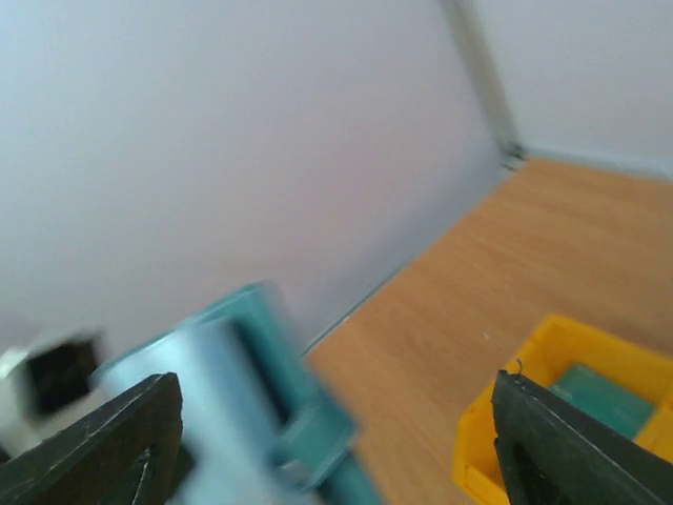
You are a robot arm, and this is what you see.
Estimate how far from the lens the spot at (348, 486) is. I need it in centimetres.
16.0 centimetres.
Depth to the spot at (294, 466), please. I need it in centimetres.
14.9 centimetres.
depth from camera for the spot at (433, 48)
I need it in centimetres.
63.6 centimetres.
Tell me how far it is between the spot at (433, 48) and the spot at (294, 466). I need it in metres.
0.646 metres.
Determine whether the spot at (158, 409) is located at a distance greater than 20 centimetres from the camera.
No.
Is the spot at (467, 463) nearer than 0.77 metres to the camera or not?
Yes.
